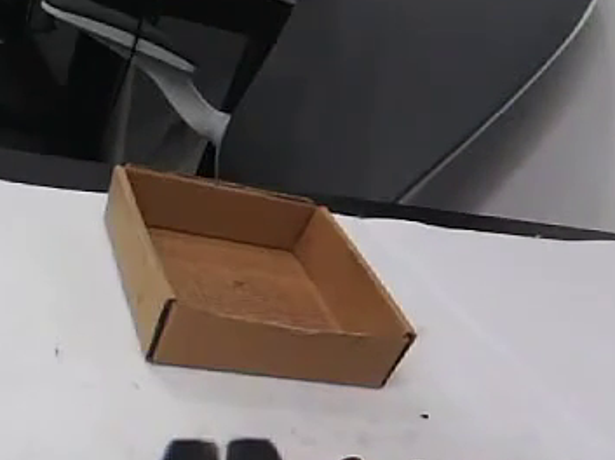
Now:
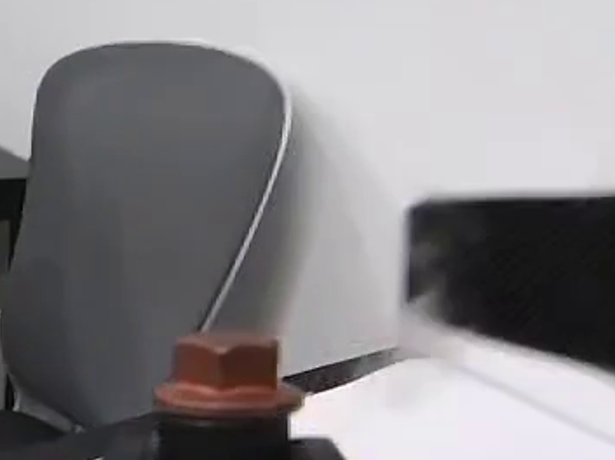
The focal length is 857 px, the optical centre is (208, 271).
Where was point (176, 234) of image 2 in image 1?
[442, 80]
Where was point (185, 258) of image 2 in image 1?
[444, 104]
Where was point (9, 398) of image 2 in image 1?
hidden
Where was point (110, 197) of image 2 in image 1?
[383, 34]
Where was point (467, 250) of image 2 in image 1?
moved
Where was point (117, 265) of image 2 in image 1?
[370, 96]
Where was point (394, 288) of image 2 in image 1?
out of view
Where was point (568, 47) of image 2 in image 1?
out of view
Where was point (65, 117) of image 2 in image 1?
out of view
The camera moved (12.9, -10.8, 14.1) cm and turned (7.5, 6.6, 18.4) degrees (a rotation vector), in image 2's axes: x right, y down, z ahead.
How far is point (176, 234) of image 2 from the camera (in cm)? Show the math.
In image 1: (442, 80)
Lens distortion: small
Corrected for the turn = (442, 80) rotated by (-7.5, -6.6, -18.4) degrees = (285, 151)
Disparity in x = 285 − 176 = 109 px
Pixels from centre = 285 − 208 = 77 px
Depth = (focal length × move right − pixels from centre × move ahead) / disparity = (857 × 12.9 − 77 × 14.1) / 109 = (11055.3 − 1085.7) / 109 = 9969.6 / 109 = 91.5 cm
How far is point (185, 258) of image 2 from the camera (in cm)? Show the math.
In image 1: (444, 104)
Lens distortion: small
Corrected for the turn = (444, 104) rotated by (-7.5, -6.6, -18.4) degrees = (294, 171)
Disparity in x = 294 − 185 = 109 px
Pixels from centre = 294 − 208 = 86 px
Depth = (focal length × move right − pixels from centre × move ahead) / disparity = (857 × 12.9 − 86 × 14.1) / 109 = (11055.3 − 1212.6) / 109 = 9842.7 / 109 = 90.3 cm
